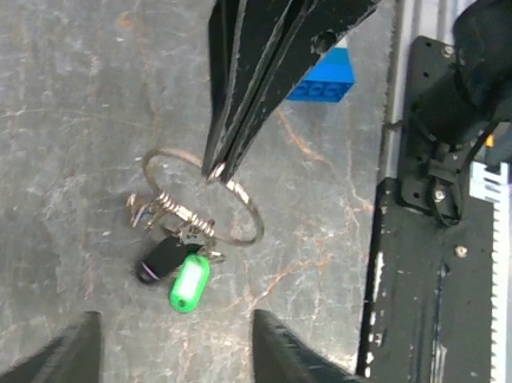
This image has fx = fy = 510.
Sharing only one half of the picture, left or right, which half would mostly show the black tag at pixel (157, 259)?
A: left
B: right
A
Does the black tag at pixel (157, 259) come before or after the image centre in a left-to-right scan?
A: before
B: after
A
